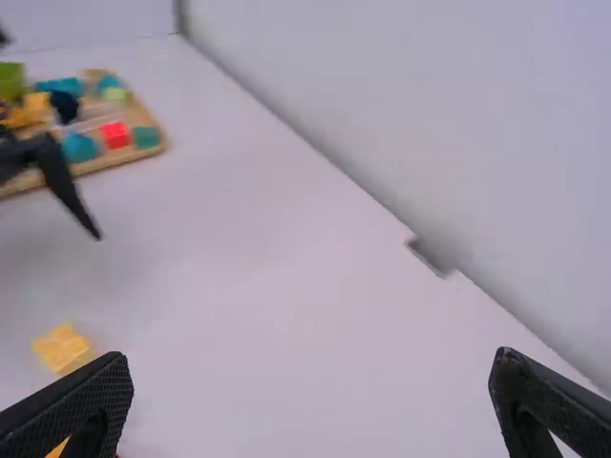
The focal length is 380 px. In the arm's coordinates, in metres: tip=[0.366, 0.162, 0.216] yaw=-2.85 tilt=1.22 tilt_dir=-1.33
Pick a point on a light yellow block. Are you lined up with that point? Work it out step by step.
Light yellow block: at (64, 350)
Spot straight below the gripper: below the image
Gap right in the image ≈ -0.181 m
Gap up in the image ≈ 0.107 m
Image right, in the arm's axes = (cos(yaw), sin(yaw)) = (cos(-2.85), sin(-2.85)) = (-0.958, -0.287)
Image up, in the arm's axes = (-sin(yaw), cos(yaw)) = (0.287, -0.958)
Move = gap right · image right + gap up · image up = -0.181 · (-0.958, -0.287) + 0.107 · (0.287, -0.958) = (0.204, -0.051) m
Goal = tip + move = (0.366, 0.162) + (0.204, -0.051) = (0.570, 0.111) m
Distance to move = √(0.204² + (-0.051)²) = 0.210 m
Lined up (within 0.02 m)? 0.210 ≥ 0.02, so no
